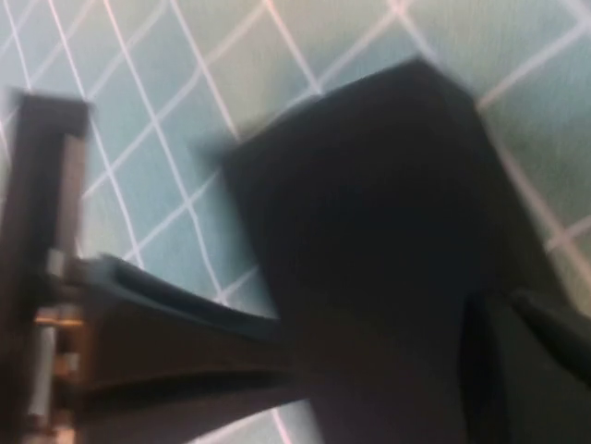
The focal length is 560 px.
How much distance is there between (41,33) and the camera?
1.419 feet

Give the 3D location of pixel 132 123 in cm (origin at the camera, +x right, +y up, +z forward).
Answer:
(-9.9, 6.8, 34.4)

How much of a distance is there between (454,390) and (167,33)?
0.899 feet

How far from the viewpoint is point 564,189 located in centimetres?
18.8

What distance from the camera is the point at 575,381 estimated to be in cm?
8.5

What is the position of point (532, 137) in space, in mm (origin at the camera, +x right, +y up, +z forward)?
(83, 34, 197)

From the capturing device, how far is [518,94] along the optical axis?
202 mm

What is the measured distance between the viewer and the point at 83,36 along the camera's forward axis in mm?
395

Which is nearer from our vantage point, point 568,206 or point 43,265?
point 43,265

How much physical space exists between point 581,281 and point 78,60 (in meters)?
0.349

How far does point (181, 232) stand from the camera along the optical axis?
301 millimetres

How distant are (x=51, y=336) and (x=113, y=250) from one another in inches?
7.86

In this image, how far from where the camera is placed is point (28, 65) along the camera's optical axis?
437 millimetres

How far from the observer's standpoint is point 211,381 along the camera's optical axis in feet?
0.526

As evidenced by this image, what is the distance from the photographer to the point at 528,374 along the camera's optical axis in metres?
0.087

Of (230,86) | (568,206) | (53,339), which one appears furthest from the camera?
(230,86)

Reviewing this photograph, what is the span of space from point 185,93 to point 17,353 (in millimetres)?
211

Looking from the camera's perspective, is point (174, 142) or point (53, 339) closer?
point (53, 339)

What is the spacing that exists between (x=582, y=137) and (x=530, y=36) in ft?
0.143

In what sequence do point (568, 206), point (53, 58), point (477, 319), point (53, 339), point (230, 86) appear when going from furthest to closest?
point (53, 58) → point (230, 86) → point (568, 206) → point (53, 339) → point (477, 319)

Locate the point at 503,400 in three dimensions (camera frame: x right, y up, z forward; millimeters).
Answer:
(30, -24, 81)

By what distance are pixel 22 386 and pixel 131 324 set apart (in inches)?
1.13

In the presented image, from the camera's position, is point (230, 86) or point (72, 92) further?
point (72, 92)
